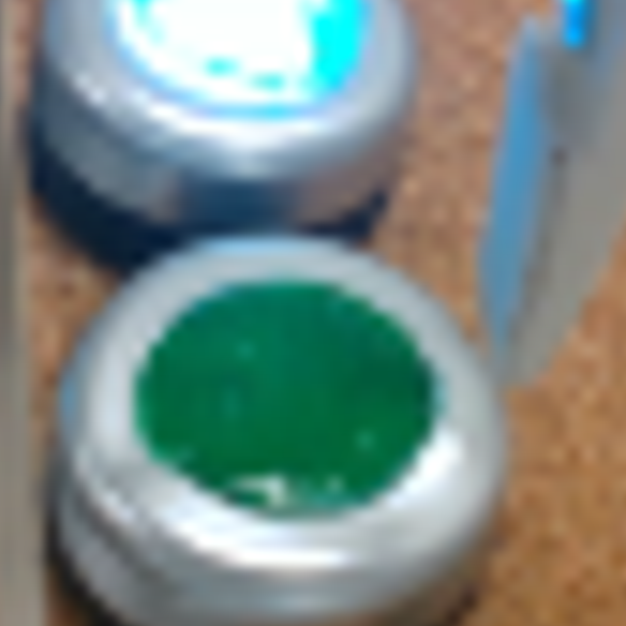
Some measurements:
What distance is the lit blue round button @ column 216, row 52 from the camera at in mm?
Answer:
260 millimetres
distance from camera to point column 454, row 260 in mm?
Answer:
294 millimetres
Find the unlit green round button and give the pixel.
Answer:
column 275, row 409
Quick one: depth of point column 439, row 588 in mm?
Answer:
225 millimetres
